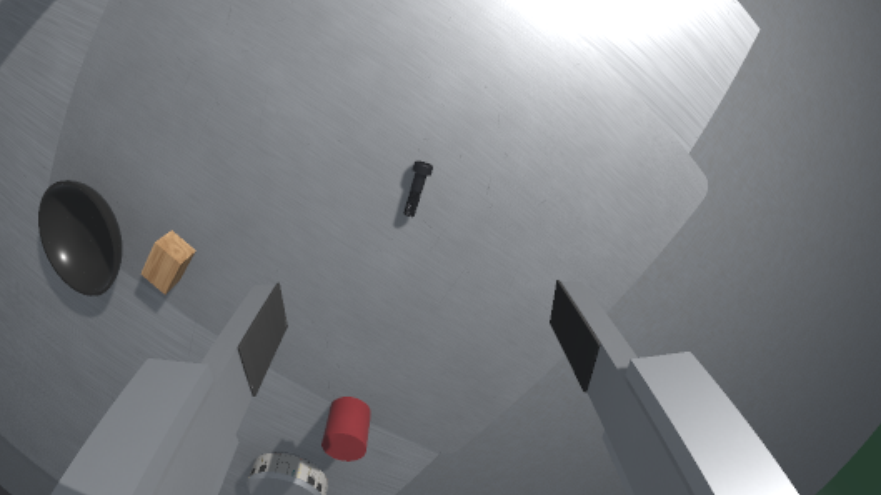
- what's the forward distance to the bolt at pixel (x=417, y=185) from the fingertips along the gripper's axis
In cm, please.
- Roughly 13 centimeters ahead of the tips.
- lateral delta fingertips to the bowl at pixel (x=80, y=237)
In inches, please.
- It's 12 inches to the left.
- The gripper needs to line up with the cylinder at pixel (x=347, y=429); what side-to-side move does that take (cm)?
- 6 centimeters to the left, roughly.
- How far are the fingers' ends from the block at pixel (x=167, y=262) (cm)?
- 22 centimeters in a straight line.
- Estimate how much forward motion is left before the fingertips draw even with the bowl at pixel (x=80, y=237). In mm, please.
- I'd say 143 millimeters.
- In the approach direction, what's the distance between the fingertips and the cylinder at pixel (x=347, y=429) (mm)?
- It's 107 millimeters.
